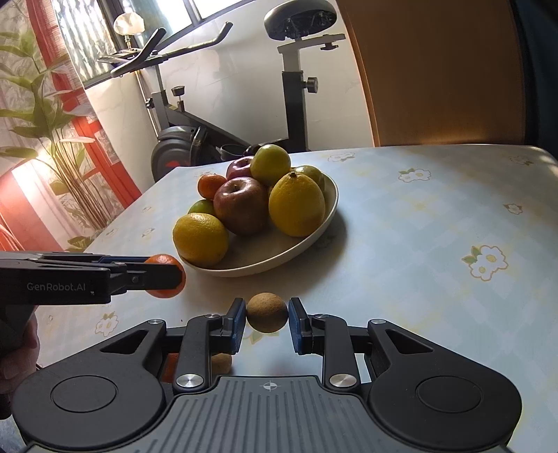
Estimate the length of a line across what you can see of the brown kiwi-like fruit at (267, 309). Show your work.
Actual span: about 2.3 cm
Edge pixels: (267, 292), (267, 333)
Span in the image = 333 - 292 = 41 px
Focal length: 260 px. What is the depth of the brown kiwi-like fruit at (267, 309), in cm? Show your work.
Distance = focal length * actual span / span in the image = 260 * 2.3 / 41 = 14.6 cm
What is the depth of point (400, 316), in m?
0.17
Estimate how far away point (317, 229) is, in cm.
22.8
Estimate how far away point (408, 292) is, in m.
0.18
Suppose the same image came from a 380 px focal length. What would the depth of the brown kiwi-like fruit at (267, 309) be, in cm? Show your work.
Distance = focal length * actual span / span in the image = 380 * 2.3 / 41 = 21.3 cm
